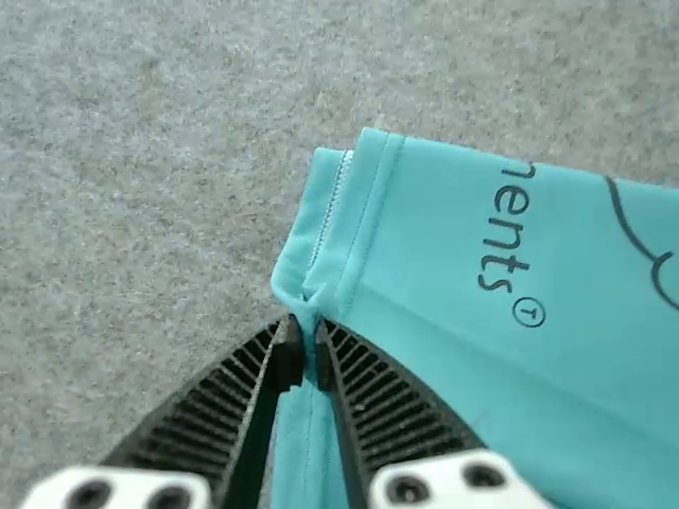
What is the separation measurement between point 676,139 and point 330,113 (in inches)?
5.65

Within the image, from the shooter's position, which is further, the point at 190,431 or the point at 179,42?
the point at 179,42

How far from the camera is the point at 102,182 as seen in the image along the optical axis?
225 millimetres

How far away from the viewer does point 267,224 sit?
0.207 m

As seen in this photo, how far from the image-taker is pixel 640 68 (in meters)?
0.207

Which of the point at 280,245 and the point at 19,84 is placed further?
the point at 19,84

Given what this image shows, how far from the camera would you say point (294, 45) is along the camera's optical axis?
0.235m

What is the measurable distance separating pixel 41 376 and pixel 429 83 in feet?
0.683

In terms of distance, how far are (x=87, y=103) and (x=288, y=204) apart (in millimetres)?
119

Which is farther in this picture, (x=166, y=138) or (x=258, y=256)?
(x=166, y=138)

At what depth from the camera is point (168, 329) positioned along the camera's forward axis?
0.199 metres

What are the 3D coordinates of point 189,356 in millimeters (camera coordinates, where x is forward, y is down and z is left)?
(194, 43, 56)

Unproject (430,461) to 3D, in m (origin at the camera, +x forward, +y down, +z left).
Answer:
(0.075, 0.033, -0.016)

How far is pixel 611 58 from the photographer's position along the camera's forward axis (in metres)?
0.210

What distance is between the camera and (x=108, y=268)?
21.1 centimetres

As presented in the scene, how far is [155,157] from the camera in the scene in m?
0.226

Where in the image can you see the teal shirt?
(479, 277)

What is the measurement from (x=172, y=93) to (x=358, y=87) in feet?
0.296
